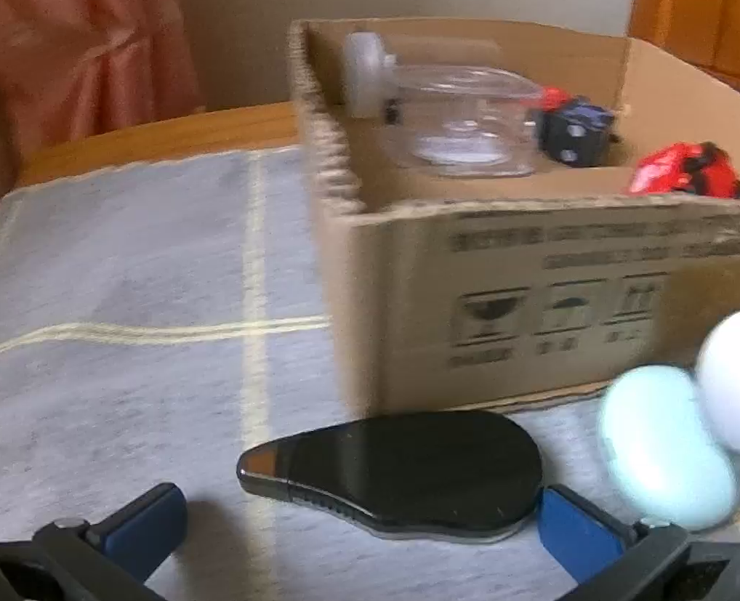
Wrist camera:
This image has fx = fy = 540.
How far do you reckon the red toy car at [689, 166] is from the grey checked cover at [114, 324]? A rough figure will do.

9 inches

How far do you reckon the dark toy at [575, 127] is from the cardboard box at [622, 302]? A rough figure will do.

6 inches

How far do you reckon the point at [24, 155] is from the pink curtain at [77, 19]? A rough figure will do.

7 inches

How far do you reckon the pale blue oval case at [667, 446] is from the point at [541, 123]? A rough figure will do.

8 inches

How far do you reckon the point at [106, 89] is from the point at [574, 120]? A rough figure will do.

19 inches

How far do you reckon the point at [41, 203] is from the point at [333, 142]? A rough figure will do.

9 inches

which is nearer, the red toy car at [689, 166] or the pale blue oval case at [667, 446]

the pale blue oval case

